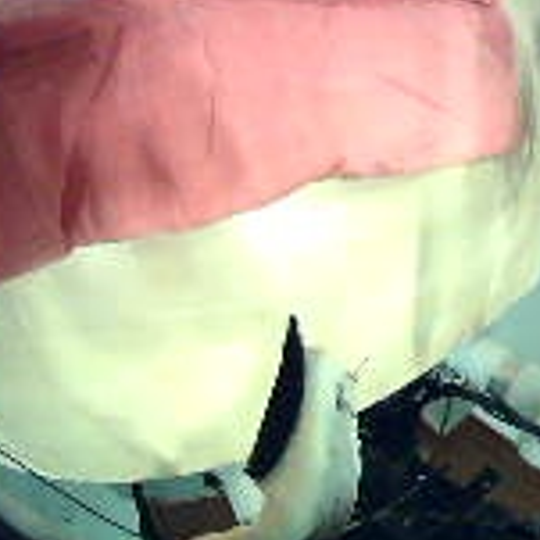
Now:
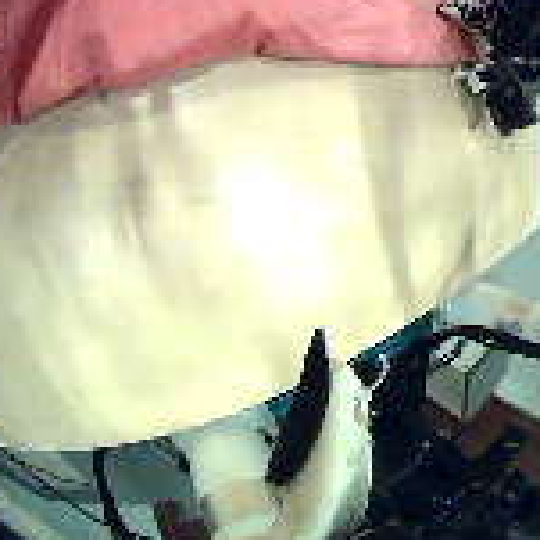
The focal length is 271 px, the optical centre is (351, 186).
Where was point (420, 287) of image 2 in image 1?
[433, 345]
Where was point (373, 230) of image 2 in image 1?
[407, 308]
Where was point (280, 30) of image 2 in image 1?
[366, 151]
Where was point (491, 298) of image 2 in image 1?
[487, 358]
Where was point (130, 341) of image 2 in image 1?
[195, 406]
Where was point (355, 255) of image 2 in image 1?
[389, 329]
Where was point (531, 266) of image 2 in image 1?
[524, 301]
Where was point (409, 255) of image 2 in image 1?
[430, 323]
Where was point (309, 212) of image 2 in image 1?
[360, 302]
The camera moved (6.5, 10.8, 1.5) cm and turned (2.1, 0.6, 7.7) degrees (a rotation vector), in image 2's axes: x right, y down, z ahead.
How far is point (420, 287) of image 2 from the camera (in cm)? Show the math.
In image 1: (433, 345)
Lens distortion: too large to triangulate
Depth by eye ≈ 36.9 cm
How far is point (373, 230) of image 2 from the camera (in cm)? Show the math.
In image 1: (407, 308)
Lens distortion: too large to triangulate
Depth by eye ≈ 30.8 cm
